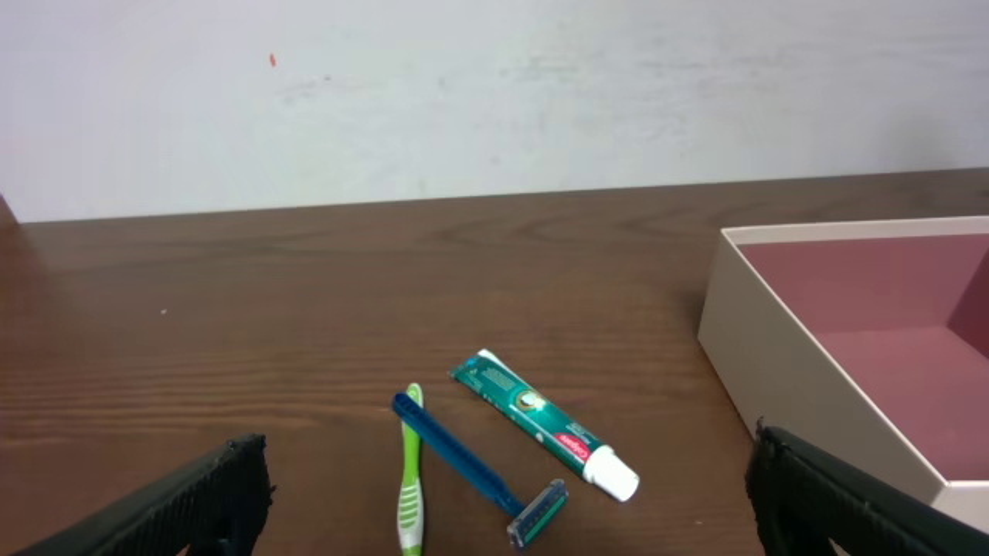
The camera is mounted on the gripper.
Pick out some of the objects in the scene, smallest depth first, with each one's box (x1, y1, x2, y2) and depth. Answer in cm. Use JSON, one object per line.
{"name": "blue razor", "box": [393, 392, 569, 550], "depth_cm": 24.5}
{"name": "green toothbrush", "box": [397, 383, 425, 556], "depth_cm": 24.8}
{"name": "green toothpaste tube", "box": [451, 349, 640, 502], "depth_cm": 32.9}
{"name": "white box", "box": [698, 216, 989, 533], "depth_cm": 36.0}

